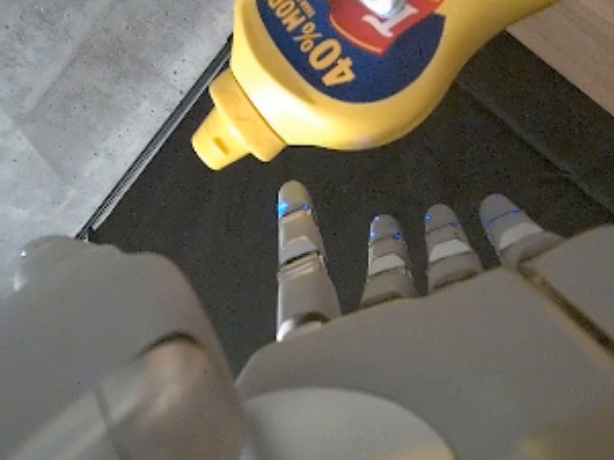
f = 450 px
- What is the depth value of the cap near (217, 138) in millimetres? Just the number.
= 192
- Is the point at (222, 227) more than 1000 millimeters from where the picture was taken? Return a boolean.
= False
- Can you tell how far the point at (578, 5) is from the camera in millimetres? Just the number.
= 403
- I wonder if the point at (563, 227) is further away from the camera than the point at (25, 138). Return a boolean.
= False
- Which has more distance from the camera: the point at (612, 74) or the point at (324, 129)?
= point at (612, 74)
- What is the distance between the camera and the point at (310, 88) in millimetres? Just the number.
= 171
